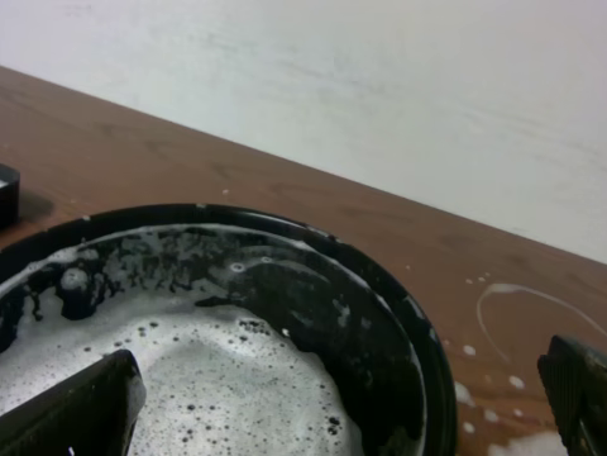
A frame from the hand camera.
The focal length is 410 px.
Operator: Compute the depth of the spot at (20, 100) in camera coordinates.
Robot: From the lens, the spot at (20, 100) is about 65.5 centimeters away.
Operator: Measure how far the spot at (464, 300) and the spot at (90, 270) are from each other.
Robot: Measured point to point, the spot at (464, 300) and the spot at (90, 270) are 35.7 centimeters apart.
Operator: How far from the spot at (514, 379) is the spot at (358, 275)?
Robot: The Euclidean distance from the spot at (358, 275) to the spot at (514, 379) measures 16.4 centimeters.
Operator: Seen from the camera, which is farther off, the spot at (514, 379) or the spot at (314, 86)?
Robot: In this photo, of the spot at (514, 379) and the spot at (314, 86), the more distant one is the spot at (314, 86).
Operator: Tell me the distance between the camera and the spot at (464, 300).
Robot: The spot at (464, 300) has a depth from the camera of 42.3 centimeters.
